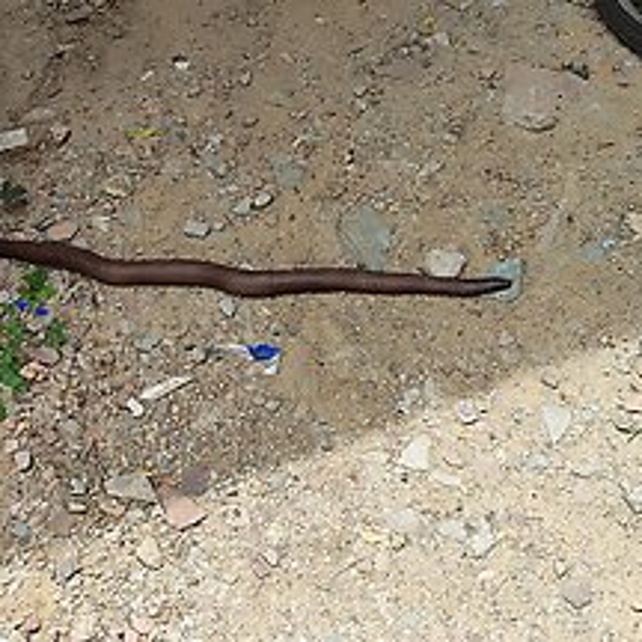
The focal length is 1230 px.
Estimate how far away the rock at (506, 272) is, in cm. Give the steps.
Edge pixels: (507, 258), (507, 301)
True size ≈ 10.7 cm
Apparent size = 301 − 258 = 43 px
Depth = focal length × true size / apparent size = 1230 × 10.7 / 43 = 306.1 cm
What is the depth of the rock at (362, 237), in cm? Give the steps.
Edge pixels: (365, 205), (365, 267)
True size ≈ 16.0 cm
Apparent size = 267 − 205 = 62 px
Depth = focal length × true size / apparent size = 1230 × 16.0 / 62 = 317.4 cm
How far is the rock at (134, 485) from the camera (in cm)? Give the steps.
Edge pixels: (103, 483), (155, 490)
True size ≈ 11.7 cm
Apparent size = √((155 − 103)² + (490 − 483)²) = 52 px
Depth = focal length × true size / apparent size = 1230 × 11.7 / 52 = 276.8 cm
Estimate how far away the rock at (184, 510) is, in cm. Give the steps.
Edge pixels: (163, 513), (207, 513)
True size ≈ 9.6 cm
Apparent size = 207 − 163 = 44 px
Depth = focal length × true size / apparent size = 1230 × 9.6 / 44 = 268.4 cm
